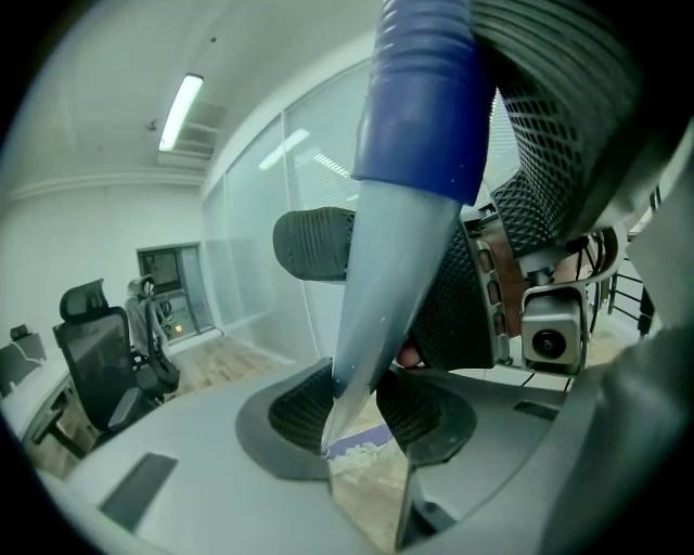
Let me know the depth of the spot at pixel <315, 323>. Measure in m. -> 1.24 m.
Find the real distance, not the image one, between the spot at pixel <315, 323> and the spot at pixel <286, 299>. Measure in m. -> 0.34 m.
The spot at pixel <227, 297> — depth? Measure in m. -> 2.10 m.
What is the depth value of the spot at pixel <254, 322>? Measure in m. -> 1.78 m.
I want to know how far the spot at pixel <272, 288> is from the camera. Measure in m. -> 1.43 m.
In this picture, how far from the camera is the spot at pixel <286, 299>? Measure in m. -> 1.35 m.
So how far away from us is the spot at pixel <247, 155> in this picture? Measure in m. -> 1.33 m.
Estimate the camera's range to the spot at pixel <248, 211>. Measure in m. -> 1.43 m.
